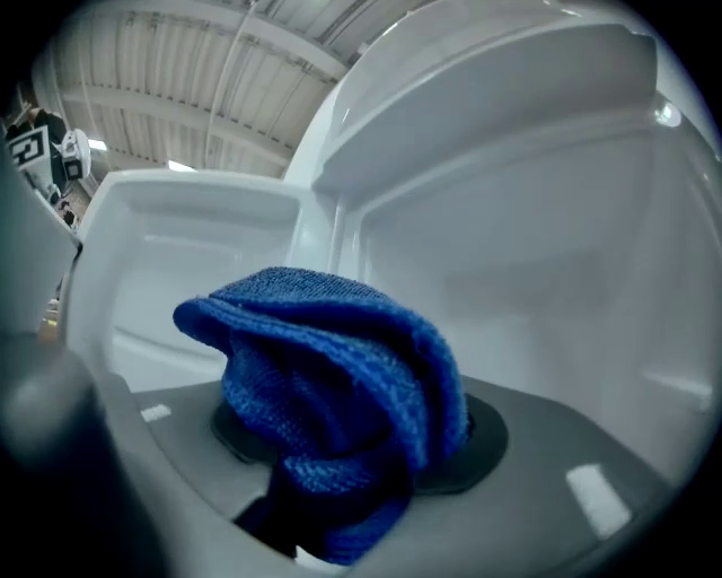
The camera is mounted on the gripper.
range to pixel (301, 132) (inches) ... 76.2
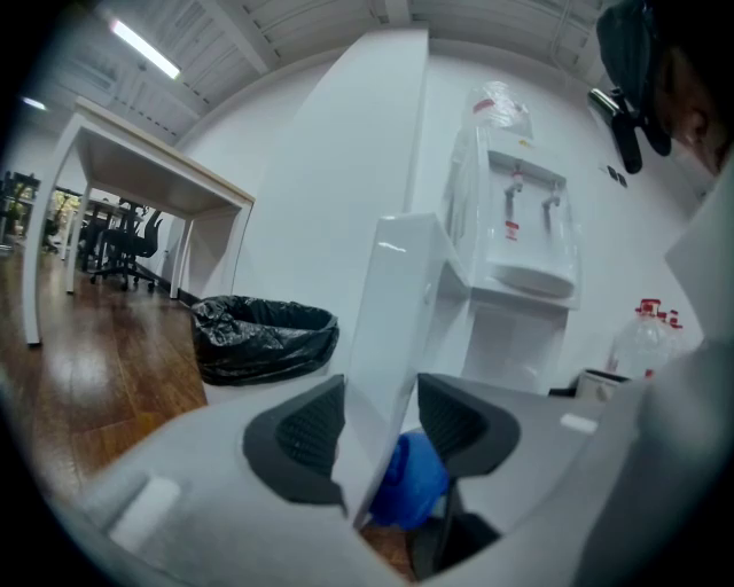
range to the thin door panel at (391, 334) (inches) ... 3.7
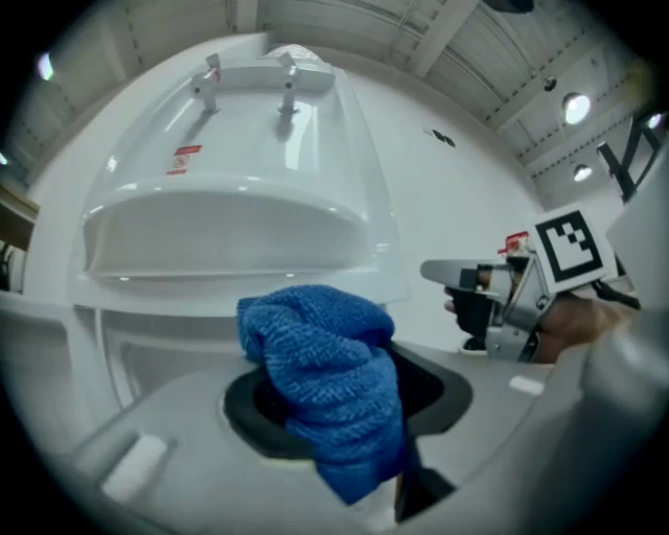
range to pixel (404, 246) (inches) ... 17.8
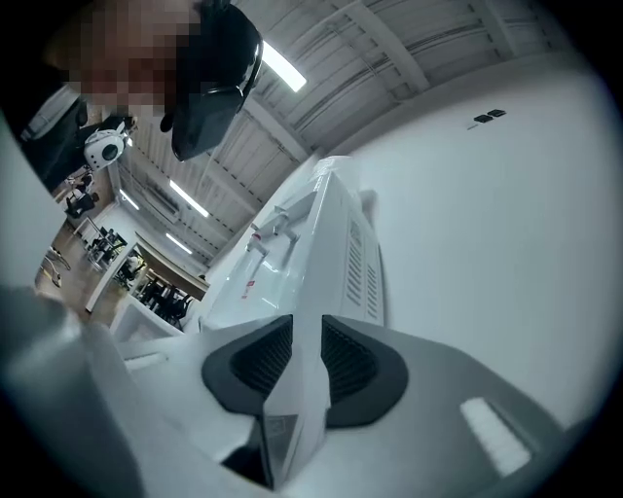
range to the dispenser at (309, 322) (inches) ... 5.4
